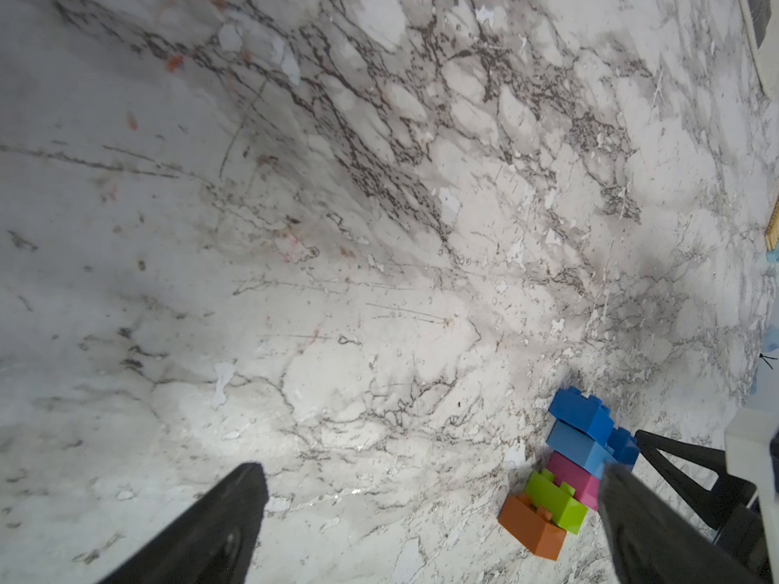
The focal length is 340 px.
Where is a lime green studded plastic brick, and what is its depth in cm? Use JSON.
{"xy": [549, 497], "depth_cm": 23.5}
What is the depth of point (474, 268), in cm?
19.0
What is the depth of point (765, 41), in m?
0.373
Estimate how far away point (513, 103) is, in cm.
18.9
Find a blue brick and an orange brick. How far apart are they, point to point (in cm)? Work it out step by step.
Blue brick: at (583, 412), depth ~ 24.1 cm
Orange brick: at (525, 523), depth ~ 22.8 cm
Gap in the image plane ~ 7.8 cm
Depth gap = 24.1 - 22.8 = 1.3 cm
Straight-line distance = sqrt(gap in the image plane**2 + depth gap**2) = sqrt(7.8**2 + 1.3**2) = 7.9 cm
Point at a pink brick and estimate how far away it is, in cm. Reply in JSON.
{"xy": [566, 472], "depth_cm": 24.5}
